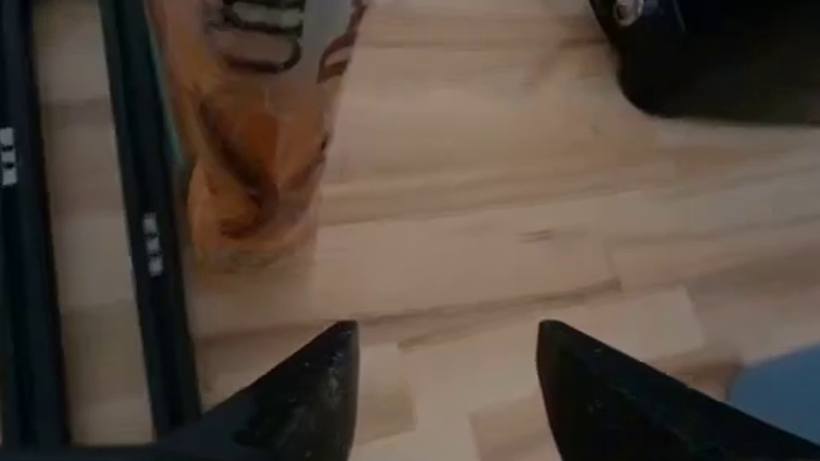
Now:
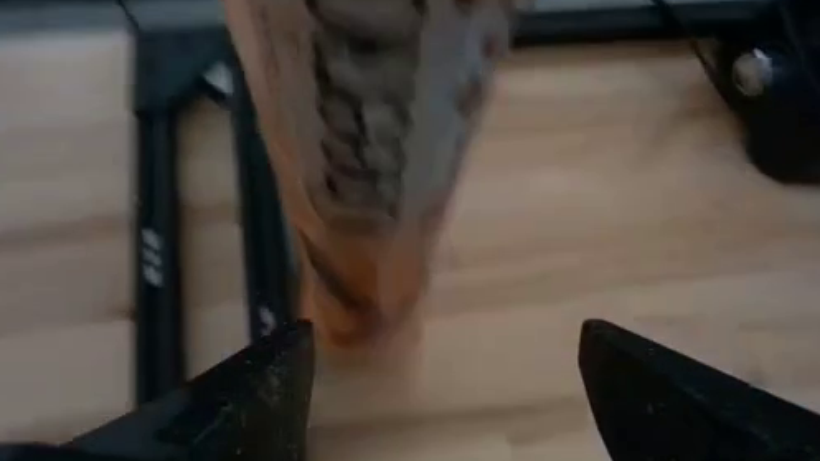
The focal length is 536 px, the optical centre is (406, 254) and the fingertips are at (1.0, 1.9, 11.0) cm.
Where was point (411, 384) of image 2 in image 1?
[306, 290]
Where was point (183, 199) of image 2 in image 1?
[45, 93]
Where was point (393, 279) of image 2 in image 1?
[293, 141]
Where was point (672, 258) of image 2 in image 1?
[550, 177]
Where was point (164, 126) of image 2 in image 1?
[15, 5]
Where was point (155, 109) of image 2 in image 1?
out of view
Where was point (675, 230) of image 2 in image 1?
[554, 152]
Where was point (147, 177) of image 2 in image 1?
out of view
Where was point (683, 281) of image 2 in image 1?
[560, 199]
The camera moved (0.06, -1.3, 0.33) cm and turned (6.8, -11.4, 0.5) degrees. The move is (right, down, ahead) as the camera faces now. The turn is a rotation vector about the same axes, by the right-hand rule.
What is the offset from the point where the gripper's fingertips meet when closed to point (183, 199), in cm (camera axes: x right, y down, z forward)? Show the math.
Same point in image 1: (45, 93)
Lens distortion: small
Corrected for the turn = (45, 93) rotated by (-6.8, 11.4, -0.5) degrees = (189, 175)
Shift in y = 175 - 199 = -24 px
Pixels from centre = 175 - 254 = -79 px
Depth = (focal length * move down - pixels from centre * move ahead) / shift = (536 * (-1.3) - (-79) * 0.33) / (-24) = (-696.8 - (-26.07)) / (-24) = -670.73 / (-24) = 27.9 cm
Right of the camera = (x - centre x) * depth / focal length = (183 - 406) * 27.9 / 536 = -11.6 cm
Down from the camera = (y - centre y) * depth / focal length = (199 - 254) * 27.9 / 536 = -2.9 cm
From the fingertips = (right, down, depth) - fingertips = (-11.6, -2.9, 27.9) - (1.0, 1.9, 11.0) = (-12.6, -4.8, 16.9) cm
Is that point where the fingertips would close? no
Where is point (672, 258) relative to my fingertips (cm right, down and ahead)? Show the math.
Same point in image 1: (550, 177)
Lens distortion: small
Corrected for the turn = (550, 177) rotated by (-6.8, 11.4, -0.5) degrees = (670, 236)
Shift in y = 236 - 258 = -22 px
Pixels from centre = 236 - 254 = -18 px
Depth = (focal length * move down - pixels from centre * move ahead) / shift = (536 * (-1.3) - (-18) * 0.33) / (-22) = (-696.8 - (-5.94)) / (-22) = -690.86 / (-22) = 31.4 cm
Right of the camera = (x - centre x) * depth / focal length = (672 - 406) * 31.4 / 536 = 15.6 cm
Down from the camera = (y - centre y) * depth / focal length = (258 - 254) * 31.4 / 536 = 0.2 cm
From the fingertips = (right, down, depth) - fingertips = (15.6, 0.2, 31.4) - (1.0, 1.9, 11.0) = (14.6, -1.7, 20.4) cm
Is that point where the fingertips would close? no
